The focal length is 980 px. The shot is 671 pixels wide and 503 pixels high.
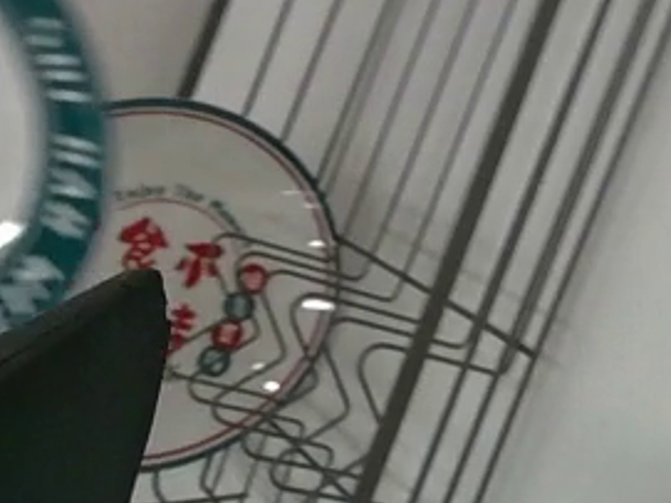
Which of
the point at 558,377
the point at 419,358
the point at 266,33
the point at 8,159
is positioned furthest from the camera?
the point at 266,33

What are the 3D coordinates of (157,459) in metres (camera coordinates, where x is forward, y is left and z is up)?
(0.531, 0.089, -0.105)

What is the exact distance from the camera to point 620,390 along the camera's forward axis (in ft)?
1.331

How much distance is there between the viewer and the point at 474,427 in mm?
438

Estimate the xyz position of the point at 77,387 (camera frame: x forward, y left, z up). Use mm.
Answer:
(123, 30, -16)

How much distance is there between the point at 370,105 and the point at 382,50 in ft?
0.115

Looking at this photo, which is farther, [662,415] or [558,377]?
[558,377]

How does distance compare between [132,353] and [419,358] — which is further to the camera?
[419,358]

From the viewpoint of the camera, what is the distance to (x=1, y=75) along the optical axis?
328 millimetres

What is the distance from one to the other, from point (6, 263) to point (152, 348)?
0.208m

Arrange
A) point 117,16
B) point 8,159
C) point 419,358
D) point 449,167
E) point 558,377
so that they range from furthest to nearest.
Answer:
point 117,16 > point 449,167 > point 558,377 > point 419,358 > point 8,159

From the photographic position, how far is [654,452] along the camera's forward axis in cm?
38.7

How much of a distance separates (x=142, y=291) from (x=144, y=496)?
1.917 feet

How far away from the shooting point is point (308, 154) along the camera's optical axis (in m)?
0.631

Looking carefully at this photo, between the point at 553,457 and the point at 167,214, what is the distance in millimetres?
224

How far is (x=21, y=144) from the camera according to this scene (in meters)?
0.333

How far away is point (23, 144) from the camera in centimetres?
33.3

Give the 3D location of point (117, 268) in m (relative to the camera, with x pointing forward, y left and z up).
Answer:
(0.510, 0.106, -0.007)

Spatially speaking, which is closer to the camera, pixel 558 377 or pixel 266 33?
pixel 558 377

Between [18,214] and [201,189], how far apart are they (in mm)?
176

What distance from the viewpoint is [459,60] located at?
53.3 centimetres

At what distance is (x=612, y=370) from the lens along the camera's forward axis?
41.0cm

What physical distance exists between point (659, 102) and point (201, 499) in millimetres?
385
